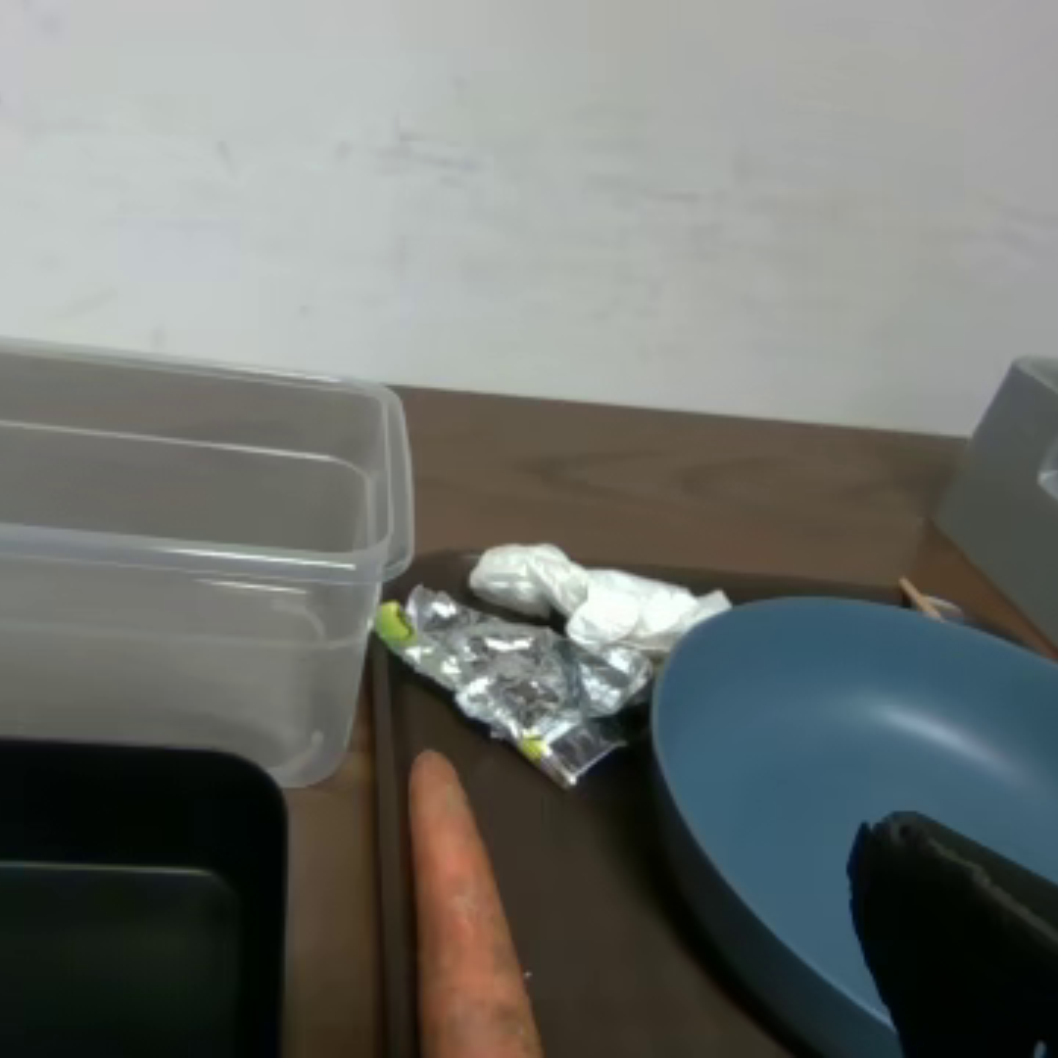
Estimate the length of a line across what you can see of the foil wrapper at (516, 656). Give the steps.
Actual span ≈ 9.2 cm
Opposite edges: (424, 588), (618, 731)
Apparent span = √((618 - 424)² + (731 - 588)²) = 241 px
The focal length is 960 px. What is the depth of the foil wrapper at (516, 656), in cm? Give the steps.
Depth = focal length · actual span / apparent span = 960 · 9.2 / 241 = 36.6 cm
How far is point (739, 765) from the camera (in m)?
0.34
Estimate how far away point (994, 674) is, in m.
0.36
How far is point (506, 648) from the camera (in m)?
0.36
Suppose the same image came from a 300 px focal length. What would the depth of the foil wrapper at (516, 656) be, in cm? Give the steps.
Depth = focal length · actual span / apparent span = 300 · 9.2 / 241 = 11.5 cm
